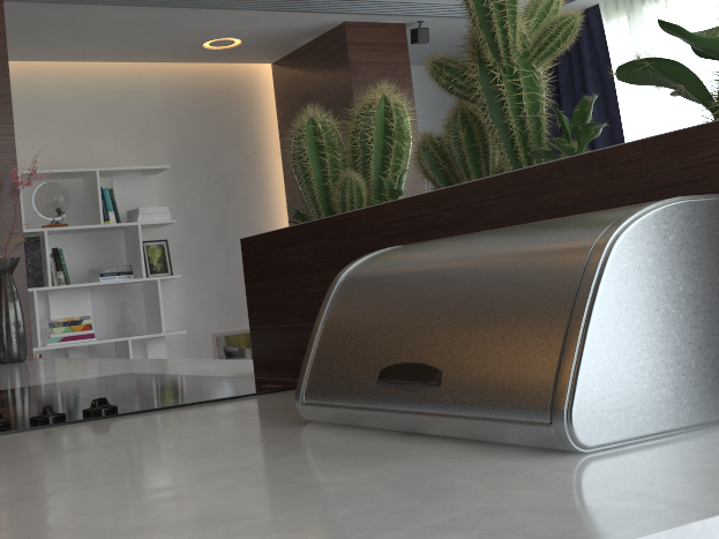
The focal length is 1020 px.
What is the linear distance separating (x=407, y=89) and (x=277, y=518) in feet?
20.1

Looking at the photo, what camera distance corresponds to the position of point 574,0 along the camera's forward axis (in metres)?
6.48

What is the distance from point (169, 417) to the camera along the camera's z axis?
105 cm

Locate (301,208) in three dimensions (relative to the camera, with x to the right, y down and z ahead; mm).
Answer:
(-397, -420, 6972)

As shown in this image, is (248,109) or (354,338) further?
(248,109)

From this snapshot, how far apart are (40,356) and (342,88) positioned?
2488 mm

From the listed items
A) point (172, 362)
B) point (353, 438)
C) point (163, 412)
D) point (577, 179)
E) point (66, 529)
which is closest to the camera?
point (66, 529)

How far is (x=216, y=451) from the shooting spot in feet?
2.52

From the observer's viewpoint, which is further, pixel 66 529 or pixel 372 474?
pixel 372 474

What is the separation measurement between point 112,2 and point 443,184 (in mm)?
4591

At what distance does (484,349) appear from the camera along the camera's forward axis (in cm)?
69

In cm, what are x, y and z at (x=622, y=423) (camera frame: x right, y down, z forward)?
(15, 9, 62)

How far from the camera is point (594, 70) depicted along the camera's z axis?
6829mm

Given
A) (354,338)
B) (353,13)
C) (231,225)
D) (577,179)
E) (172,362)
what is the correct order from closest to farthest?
(354,338) < (577,179) < (172,362) < (353,13) < (231,225)

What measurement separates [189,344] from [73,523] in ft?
20.9

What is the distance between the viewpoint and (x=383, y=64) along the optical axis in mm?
6419

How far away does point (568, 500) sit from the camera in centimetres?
49

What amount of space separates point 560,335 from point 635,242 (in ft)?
0.24

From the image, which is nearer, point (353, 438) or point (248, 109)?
point (353, 438)

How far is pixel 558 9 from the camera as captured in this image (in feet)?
3.68

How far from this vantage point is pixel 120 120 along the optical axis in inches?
264

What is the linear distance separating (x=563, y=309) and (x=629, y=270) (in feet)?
0.15

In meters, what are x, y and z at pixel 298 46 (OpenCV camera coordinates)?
(-0.41, -1.50, 6.79)
